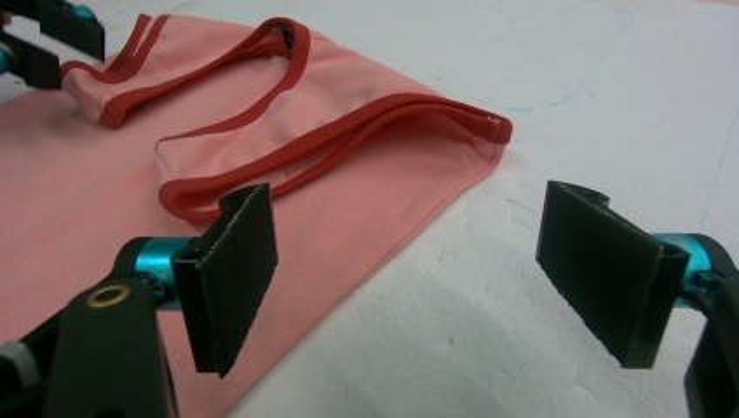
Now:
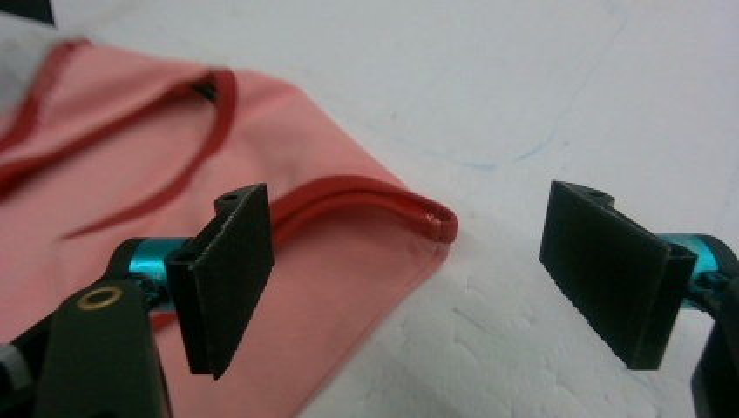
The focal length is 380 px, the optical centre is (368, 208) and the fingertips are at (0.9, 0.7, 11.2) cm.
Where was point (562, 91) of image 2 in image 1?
[583, 63]
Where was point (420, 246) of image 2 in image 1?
[478, 147]
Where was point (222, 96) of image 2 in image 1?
[297, 45]
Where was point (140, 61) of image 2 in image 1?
[227, 26]
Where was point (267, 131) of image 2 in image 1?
[338, 71]
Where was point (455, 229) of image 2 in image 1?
[510, 132]
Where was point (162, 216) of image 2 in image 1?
[243, 132]
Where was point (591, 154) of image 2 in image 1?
[613, 102]
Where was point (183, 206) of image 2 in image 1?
[264, 122]
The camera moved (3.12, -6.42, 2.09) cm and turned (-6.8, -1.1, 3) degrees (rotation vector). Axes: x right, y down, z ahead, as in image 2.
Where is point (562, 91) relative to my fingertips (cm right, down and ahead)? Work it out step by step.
Same point in image 1: (583, 63)
Lens distortion: small
Corrected for the turn = (583, 63) rotated by (6.8, 1.1, -3) degrees = (596, -6)
Shift in y = -6 - 91 = -97 px
Pixels from centre = -6 - 208 = -214 px
Depth = (focal length · move down - pixels from centre · move ahead) / shift = (380 · (-6.42) - (-214) · 2.09) / (-97) = (-2439.6 - (-447.26)) / (-97) = -1992.34 / (-97) = 20.5 cm
Right of the camera = (x - centre x) · depth / focal length = (562 - 368) · 20.5 / 380 = 10.5 cm
Down from the camera = (y - centre y) · depth / focal length = (91 - 208) · 20.5 / 380 = -6.3 cm
Offset = (right, down, depth) - fingertips = (10.5, -6.3, 20.5) - (0.9, 0.7, 11.2) = (9.6, -7.0, 9.3) cm
Is that point where the fingertips would close? no
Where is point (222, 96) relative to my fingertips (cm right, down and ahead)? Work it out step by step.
Same point in image 1: (297, 45)
Lens distortion: small
Corrected for the turn = (297, 45) rotated by (6.8, 1.1, -3) degrees = (290, -7)
Shift in y = -7 - 96 = -103 px
Pixels from centre = -7 - 208 = -215 px
Depth = (focal length · move down - pixels from centre · move ahead) / shift = (380 · (-6.42) - (-215) · 2.09) / (-103) = (-2439.6 - (-449.35)) / (-103) = -1990.25 / (-103) = 19.3 cm
Right of the camera = (x - centre x) · depth / focal length = (222 - 368) · 19.3 / 380 = -7.4 cm
Down from the camera = (y - centre y) · depth / focal length = (96 - 208) · 19.3 / 380 = -5.7 cm
Offset = (right, down, depth) - fingertips = (-7.4, -5.7, 19.3) - (0.9, 0.7, 11.2) = (-8.3, -6.4, 8.1) cm
Is that point where the fingertips would close? no
